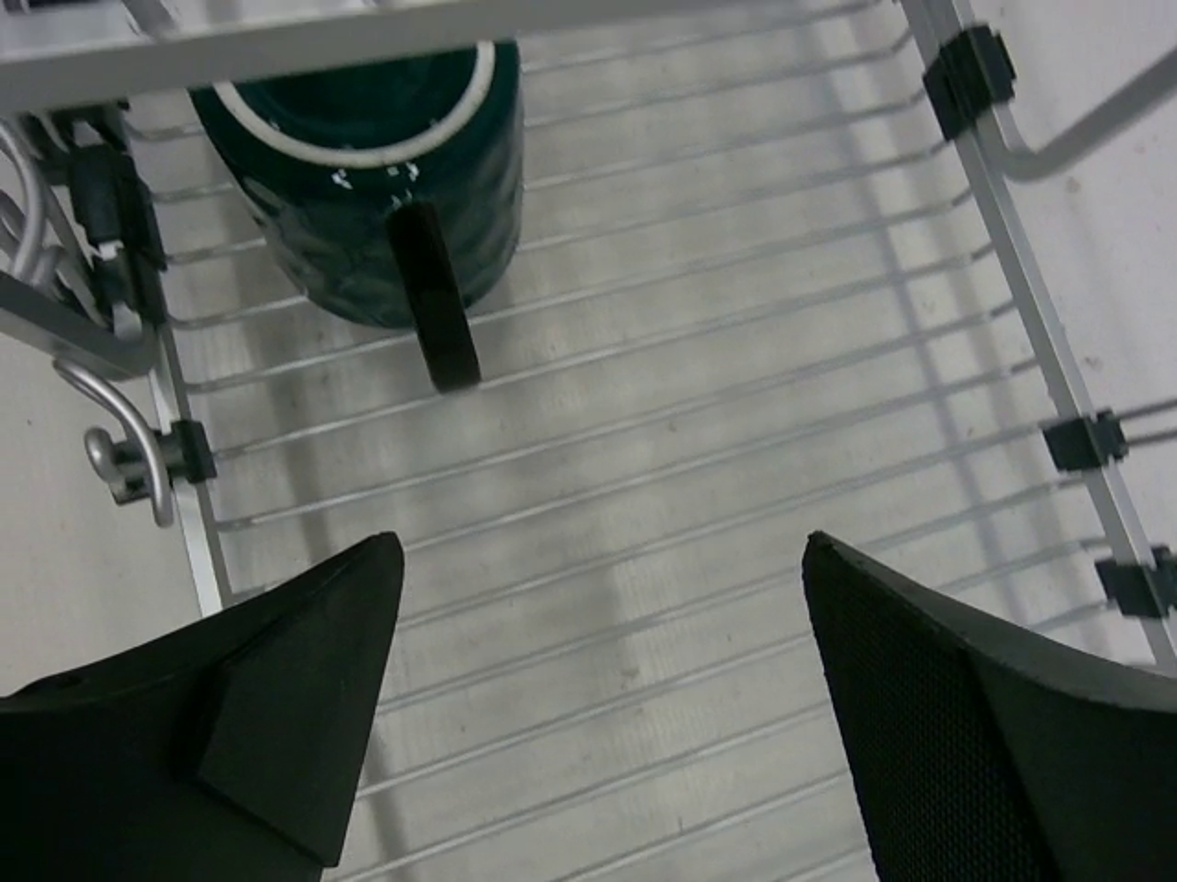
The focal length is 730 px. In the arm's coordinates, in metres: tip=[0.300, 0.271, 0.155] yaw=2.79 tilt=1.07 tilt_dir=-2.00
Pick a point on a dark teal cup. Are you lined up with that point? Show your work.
Dark teal cup: at (377, 173)
Going straight down, the gripper lands at: (553, 562)
Offset right in the image ~ -0.051 m
Offset up in the image ~ 0.088 m
Image right, in the arm's axes = (cos(yaw), sin(yaw)) = (cos(2.79), sin(2.79)) = (-0.939, 0.344)
Image up, in the arm's axes = (-sin(yaw), cos(yaw)) = (-0.344, -0.939)
Move = offset right * image right + offset up * image up = -0.051 * (-0.939, 0.344) + 0.088 * (-0.344, -0.939) = (0.018, -0.100) m
New position = tip + move = (0.300, 0.271) + (0.018, -0.100) = (0.318, 0.171) m
Distance to move = sqrt(0.018**2 + (-0.100)**2) = 0.102 m
Lined up (within 0.02 m)? 0.102 >= 0.02, so no
